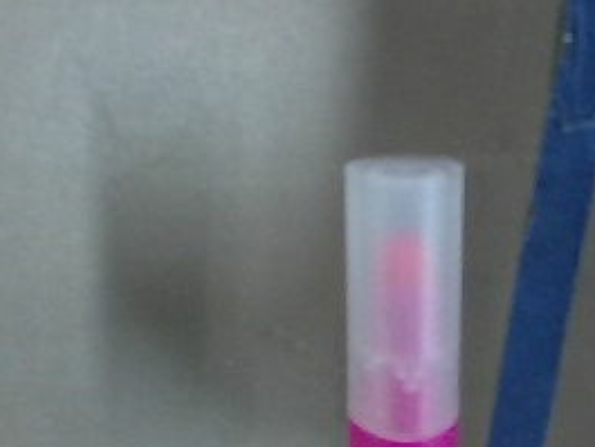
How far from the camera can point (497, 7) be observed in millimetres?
161

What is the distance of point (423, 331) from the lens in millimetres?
139

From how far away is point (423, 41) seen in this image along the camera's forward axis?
0.162 metres

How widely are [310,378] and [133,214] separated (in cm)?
4.1

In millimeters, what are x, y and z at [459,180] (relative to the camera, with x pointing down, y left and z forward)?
(-6, -22, 141)

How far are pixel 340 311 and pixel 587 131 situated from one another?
0.166 ft

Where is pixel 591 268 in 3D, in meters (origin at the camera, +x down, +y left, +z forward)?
(0.007, -0.049, 0.172)

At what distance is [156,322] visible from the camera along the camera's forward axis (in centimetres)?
17.5

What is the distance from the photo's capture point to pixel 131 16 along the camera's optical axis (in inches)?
6.40

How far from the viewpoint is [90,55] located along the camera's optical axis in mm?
164

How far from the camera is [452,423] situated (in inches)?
5.73

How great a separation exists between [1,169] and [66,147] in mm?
12

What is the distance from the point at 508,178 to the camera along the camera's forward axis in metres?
0.168

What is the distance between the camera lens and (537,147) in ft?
0.547

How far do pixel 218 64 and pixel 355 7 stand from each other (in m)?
0.023

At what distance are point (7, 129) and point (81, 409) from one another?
0.050 metres

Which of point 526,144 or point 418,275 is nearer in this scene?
point 418,275

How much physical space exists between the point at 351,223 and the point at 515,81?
4.3 centimetres

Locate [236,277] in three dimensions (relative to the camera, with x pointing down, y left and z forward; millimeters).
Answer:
(9, 10, 173)
